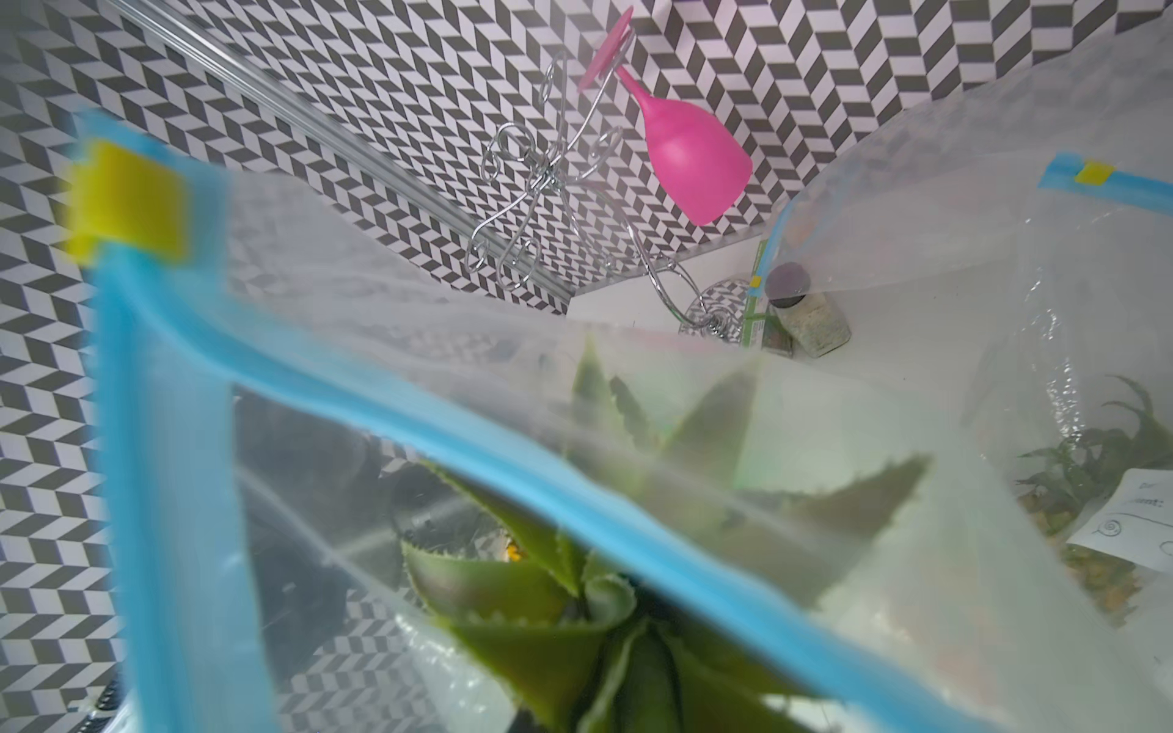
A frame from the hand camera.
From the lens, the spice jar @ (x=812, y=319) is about 44.1cm away.
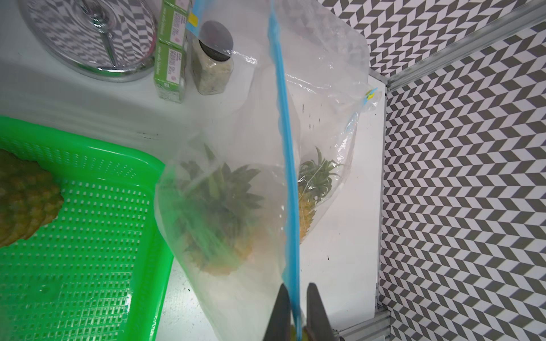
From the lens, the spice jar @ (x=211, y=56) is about 26.8cm away.
